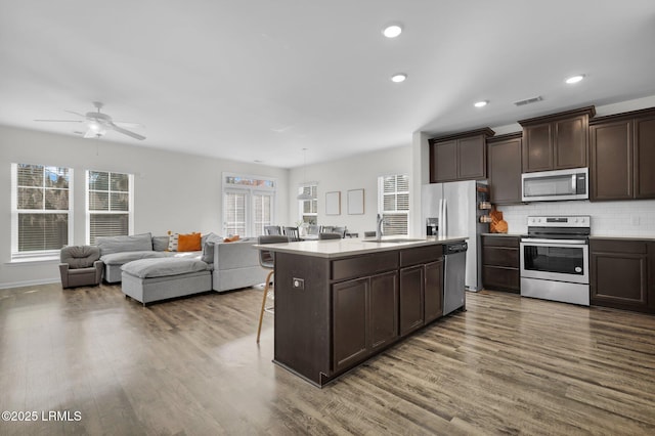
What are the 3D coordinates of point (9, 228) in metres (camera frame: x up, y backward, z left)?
(-0.19, -5.30, 5.50)

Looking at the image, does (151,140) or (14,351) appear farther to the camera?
(151,140)

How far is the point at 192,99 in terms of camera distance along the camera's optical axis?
13.4 feet

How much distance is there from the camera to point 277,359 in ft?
8.07

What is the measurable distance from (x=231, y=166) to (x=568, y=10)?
744cm

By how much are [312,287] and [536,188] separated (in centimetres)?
412

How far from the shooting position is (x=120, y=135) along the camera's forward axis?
5.80 m

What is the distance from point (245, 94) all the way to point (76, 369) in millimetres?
3280

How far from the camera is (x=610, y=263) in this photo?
12.8ft

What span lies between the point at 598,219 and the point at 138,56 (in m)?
6.13

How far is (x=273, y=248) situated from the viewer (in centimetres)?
245

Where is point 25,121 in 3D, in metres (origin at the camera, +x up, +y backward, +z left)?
(1.57, -4.97, 4.91)

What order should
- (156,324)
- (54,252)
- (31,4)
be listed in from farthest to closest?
(54,252) > (156,324) > (31,4)

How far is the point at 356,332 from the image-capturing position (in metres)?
2.31

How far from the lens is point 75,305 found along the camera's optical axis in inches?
164

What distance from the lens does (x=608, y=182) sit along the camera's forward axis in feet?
13.4

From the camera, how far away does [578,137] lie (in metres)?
4.25

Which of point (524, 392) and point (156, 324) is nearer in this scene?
point (524, 392)

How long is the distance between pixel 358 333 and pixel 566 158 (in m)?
4.11

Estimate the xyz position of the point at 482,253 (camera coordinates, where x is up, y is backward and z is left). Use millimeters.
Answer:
(-576, -4988, -2528)

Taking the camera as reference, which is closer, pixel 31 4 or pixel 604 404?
pixel 604 404

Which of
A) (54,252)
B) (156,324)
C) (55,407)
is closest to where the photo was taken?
(55,407)

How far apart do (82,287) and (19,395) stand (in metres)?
4.12
